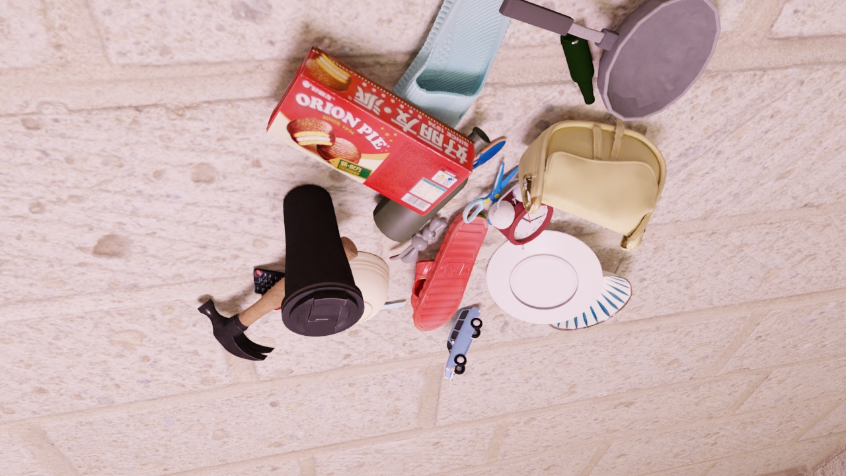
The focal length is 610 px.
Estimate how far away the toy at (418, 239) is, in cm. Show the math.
Edges: (401, 260), (446, 219)
True size across the line of sight ≈ 10.1 cm
Size in pixels = √((446 - 401)² + (260 - 219)²) = 61 px
Depth = focal length × true size / size in pixels = 610 × 10.1 / 61 = 101.0 cm
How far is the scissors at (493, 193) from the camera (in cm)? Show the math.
Edges: (513, 168), (470, 222)
True size across the line of sight ≈ 10.9 cm
Size in pixels = √((513 - 470)² + (222 - 168)²) = 69 px
Depth = focal length × true size / size in pixels = 610 × 10.9 / 69 = 96.4 cm
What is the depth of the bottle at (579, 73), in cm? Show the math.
Edges: (570, 34), (591, 104)
True size across the line of sight ≈ 9.8 cm
Size in pixels = √((591 - 570)² + (104 - 34)²) = 73 px
Depth = focal length × true size / size in pixels = 610 × 9.8 / 73 = 81.9 cm
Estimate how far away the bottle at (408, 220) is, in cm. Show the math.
Edges: (381, 232), (486, 135)
True size across the line of sight ≈ 20.9 cm
Size in pixels = √((486 - 381)² + (232 - 135)²) = 143 px
Depth = focal length × true size / size in pixels = 610 × 20.9 / 143 = 89.2 cm
